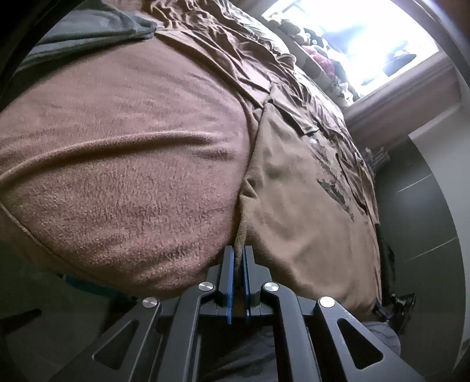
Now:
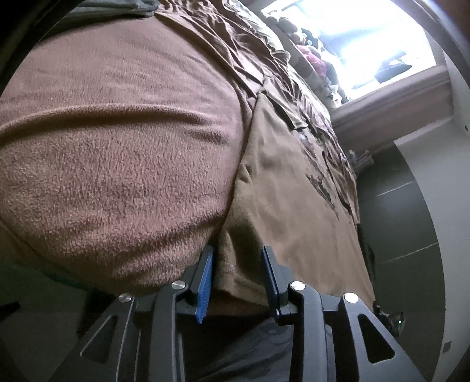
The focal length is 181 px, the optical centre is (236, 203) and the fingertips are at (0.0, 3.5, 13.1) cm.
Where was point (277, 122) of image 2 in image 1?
[284, 130]
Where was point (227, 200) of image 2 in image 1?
[232, 213]
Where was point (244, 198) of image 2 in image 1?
[248, 210]
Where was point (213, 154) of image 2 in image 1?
[219, 171]
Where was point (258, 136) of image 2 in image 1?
[264, 148]
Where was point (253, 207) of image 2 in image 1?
[258, 217]
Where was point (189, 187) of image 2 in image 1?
[198, 204]
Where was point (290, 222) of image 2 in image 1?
[298, 227]
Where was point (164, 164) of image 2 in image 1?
[175, 185]
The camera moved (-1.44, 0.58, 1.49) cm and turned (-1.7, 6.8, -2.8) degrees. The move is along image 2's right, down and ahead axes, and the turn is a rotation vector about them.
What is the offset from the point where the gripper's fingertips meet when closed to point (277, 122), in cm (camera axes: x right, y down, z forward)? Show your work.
In image 1: (284, 130)
Lens distortion: small
With the camera's turn undone = (284, 130) rotated by (1.7, -6.8, 2.8) degrees = (266, 128)
Parallax in x = 266 - 277 = -11 px
Pixels from centre = 266 - 236 = 30 px
Depth = (focal length * move right - pixels from centre * move ahead) / parallax = (181 * (-1.44) - 30 * 1.49) / (-11) = (-260.64 - 44.7) / (-11) = -305.34 / (-11) = 27.8 cm
Right of the camera ~ 6.8 cm
Down from the camera ~ -13.7 cm
Offset = (right, down, depth) - fingertips = (6.8, -13.7, 27.8) - (0.0, 3.5, 13.1) = (6.8, -17.2, 14.7) cm
Between the fingers? no
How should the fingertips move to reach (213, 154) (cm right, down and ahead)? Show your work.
In image 1: (219, 171)
Lens distortion: small
With the camera's turn undone = (219, 171) rotated by (1.7, -6.8, 2.8) degrees = (199, 163)
Parallax in x = 199 - 213 = -14 px
Pixels from centre = 199 - 236 = -37 px
Depth = (focal length * move right - pixels from centre * move ahead) / parallax = (181 * (-1.44) - (-37) * 1.49) / (-14) = (-260.64 - (-55.13)) / (-14) = -205.51 / (-14) = 14.7 cm
Right of the camera = (x - centre x) * depth / focal length = (213 - 236) * 14.7 / 181 = -1.9 cm
Down from the camera = (y - centre y) * depth / focal length = (154 - 203) * 14.7 / 181 = -4.0 cm
Offset = (right, down, depth) - fingertips = (-1.9, -4.0, 14.7) - (0.0, 3.5, 13.1) = (-1.9, -7.5, 1.6) cm
Between the fingers? no
